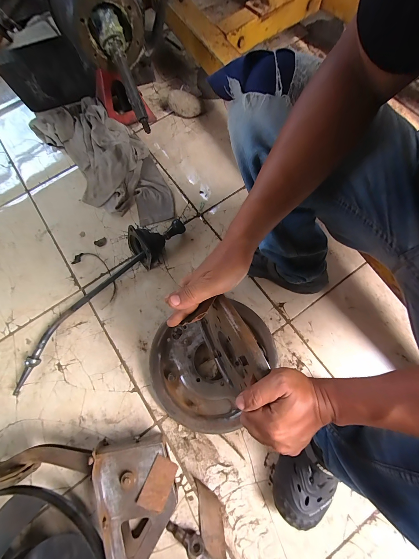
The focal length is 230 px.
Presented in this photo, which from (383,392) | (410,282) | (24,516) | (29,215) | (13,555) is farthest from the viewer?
(29,215)

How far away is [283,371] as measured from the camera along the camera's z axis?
263mm

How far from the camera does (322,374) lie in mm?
555

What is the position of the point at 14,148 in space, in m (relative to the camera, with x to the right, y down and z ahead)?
(-0.633, -0.425, 0.753)

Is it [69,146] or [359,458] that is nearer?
[359,458]

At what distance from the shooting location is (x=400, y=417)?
0.22m

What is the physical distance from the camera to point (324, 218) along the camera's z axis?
393 millimetres

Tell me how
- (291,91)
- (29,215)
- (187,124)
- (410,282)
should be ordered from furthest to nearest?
1. (187,124)
2. (29,215)
3. (410,282)
4. (291,91)

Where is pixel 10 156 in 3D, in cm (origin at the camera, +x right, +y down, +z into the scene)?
(-64.5, -39.8, 75.2)

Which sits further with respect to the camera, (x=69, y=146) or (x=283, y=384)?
(x=69, y=146)

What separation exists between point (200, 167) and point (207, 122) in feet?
0.61

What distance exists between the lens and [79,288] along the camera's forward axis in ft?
2.08

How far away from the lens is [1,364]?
571 mm

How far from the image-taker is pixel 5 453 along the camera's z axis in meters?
0.52

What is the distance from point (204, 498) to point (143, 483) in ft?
0.46

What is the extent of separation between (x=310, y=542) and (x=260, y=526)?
3.88 inches

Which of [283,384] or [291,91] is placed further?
[291,91]

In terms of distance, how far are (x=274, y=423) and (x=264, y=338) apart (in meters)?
0.32

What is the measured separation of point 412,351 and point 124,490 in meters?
0.69

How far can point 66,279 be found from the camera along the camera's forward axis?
64.0 centimetres

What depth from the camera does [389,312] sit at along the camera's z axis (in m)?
0.59

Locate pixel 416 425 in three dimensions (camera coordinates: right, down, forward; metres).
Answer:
(0.188, 0.132, 0.210)

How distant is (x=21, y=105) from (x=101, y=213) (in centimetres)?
52.1
